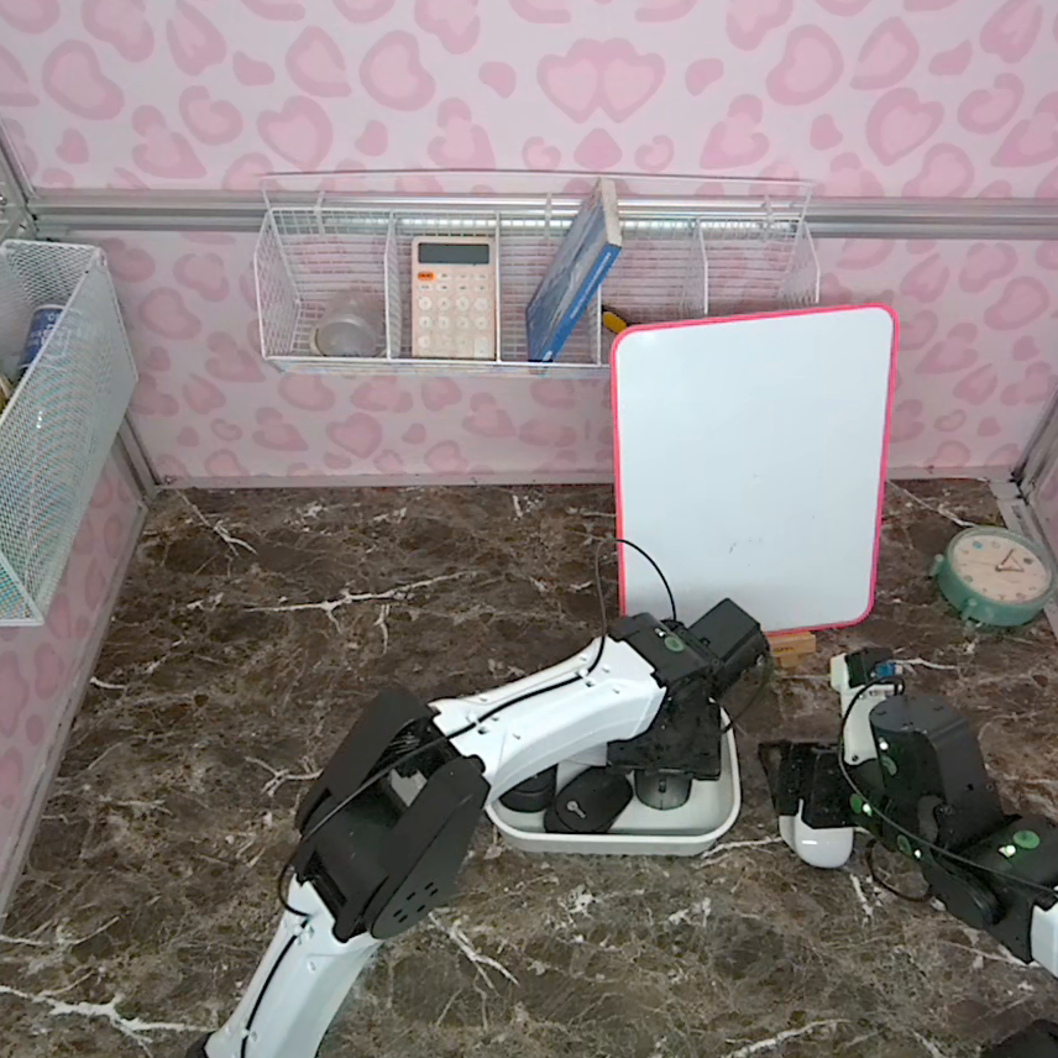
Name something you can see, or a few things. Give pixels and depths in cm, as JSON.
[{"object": "mint green alarm clock", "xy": [990, 577], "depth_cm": 109.0}]
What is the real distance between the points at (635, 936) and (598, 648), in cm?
35.2
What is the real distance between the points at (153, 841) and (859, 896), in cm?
69.2
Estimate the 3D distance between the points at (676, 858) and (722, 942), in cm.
8.5
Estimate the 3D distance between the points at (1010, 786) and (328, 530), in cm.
83.6
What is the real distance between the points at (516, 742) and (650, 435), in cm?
41.9
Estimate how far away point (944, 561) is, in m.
1.10
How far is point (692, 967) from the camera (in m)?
0.84
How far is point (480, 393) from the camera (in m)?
1.18
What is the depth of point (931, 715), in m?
0.65
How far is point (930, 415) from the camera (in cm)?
119.9
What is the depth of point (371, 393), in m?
1.17
